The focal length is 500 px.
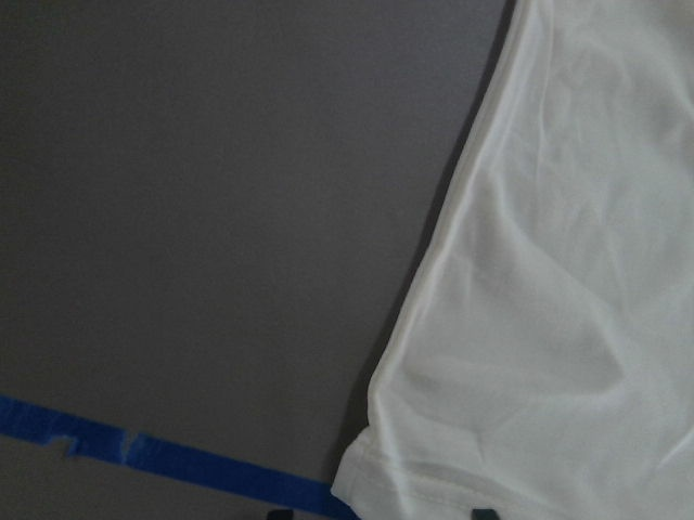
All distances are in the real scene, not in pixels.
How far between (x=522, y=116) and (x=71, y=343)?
164 mm

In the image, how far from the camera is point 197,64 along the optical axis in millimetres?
150

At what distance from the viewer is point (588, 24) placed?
186 millimetres

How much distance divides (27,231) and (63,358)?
37mm

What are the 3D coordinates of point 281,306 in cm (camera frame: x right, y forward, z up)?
(-2.1, 15.9, -1.4)

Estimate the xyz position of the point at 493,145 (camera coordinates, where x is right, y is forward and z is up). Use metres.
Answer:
(0.051, 0.177, 0.041)

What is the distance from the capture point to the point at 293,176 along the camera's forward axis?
159 mm

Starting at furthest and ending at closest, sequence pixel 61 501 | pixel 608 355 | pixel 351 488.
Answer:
pixel 608 355
pixel 351 488
pixel 61 501

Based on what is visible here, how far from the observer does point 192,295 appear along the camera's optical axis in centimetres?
15.2

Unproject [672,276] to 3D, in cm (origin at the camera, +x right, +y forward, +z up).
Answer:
(13.0, 20.0, -0.5)

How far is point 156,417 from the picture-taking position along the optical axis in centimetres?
15.0

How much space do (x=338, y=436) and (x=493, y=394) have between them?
0.06 m

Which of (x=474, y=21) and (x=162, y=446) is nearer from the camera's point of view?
(x=162, y=446)

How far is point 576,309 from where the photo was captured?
188 mm

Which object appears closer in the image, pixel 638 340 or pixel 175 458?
pixel 175 458

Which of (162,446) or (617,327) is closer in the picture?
(162,446)

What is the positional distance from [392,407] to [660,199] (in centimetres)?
13.4

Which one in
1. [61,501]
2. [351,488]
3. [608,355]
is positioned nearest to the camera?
[61,501]

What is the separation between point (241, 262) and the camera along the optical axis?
156 millimetres

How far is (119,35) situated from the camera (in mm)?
144

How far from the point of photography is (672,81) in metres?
0.20
